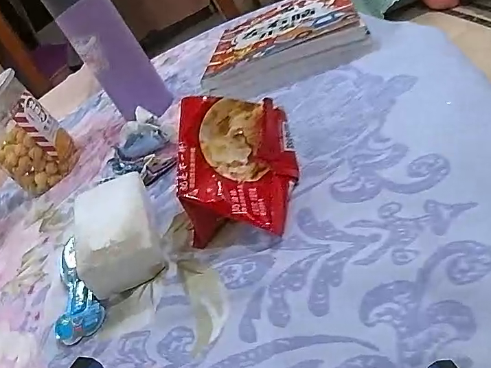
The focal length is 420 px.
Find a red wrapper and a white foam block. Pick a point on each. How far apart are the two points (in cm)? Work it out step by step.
Red wrapper: pixel (235, 158), depth ≈ 22.6 cm
White foam block: pixel (120, 255), depth ≈ 22.5 cm
Offset in the image plane ≈ 8.2 cm
Depth offset = 22.6 − 22.5 = 0.1 cm
Straight-line distance = √(offset in the image plane² + depth offset²) = √(8.2² + 0.1²) = 8.2 cm
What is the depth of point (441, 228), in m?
0.169
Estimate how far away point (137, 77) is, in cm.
42.8
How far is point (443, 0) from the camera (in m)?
1.493
